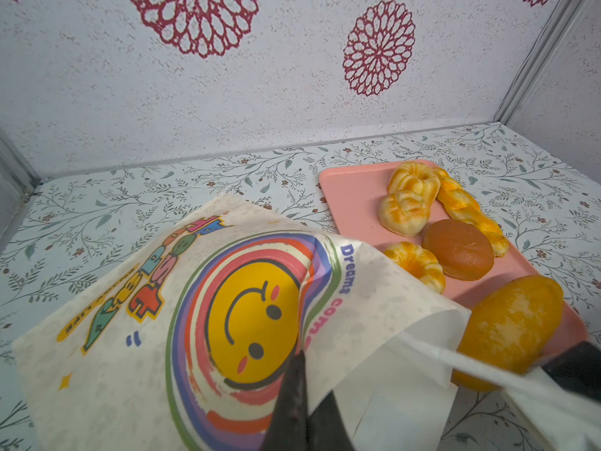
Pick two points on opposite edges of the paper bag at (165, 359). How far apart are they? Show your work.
Actual size ~ 19.0 cm
Opposite edges: (36, 429), (375, 249)
Apparent size = sqrt((375 - 36)**2 + (429 - 249)**2) = 384 px
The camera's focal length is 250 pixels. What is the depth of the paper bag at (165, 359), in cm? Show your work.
Distance from the camera = focal length * actual size / apparent size = 250 * 19.0 / 384 = 12.4 cm
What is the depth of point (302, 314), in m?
0.103
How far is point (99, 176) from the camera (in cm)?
48.8
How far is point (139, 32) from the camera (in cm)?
41.6
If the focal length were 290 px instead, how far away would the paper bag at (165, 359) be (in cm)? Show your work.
Distance from the camera = focal length * actual size / apparent size = 290 * 19.0 / 384 = 14.3 cm
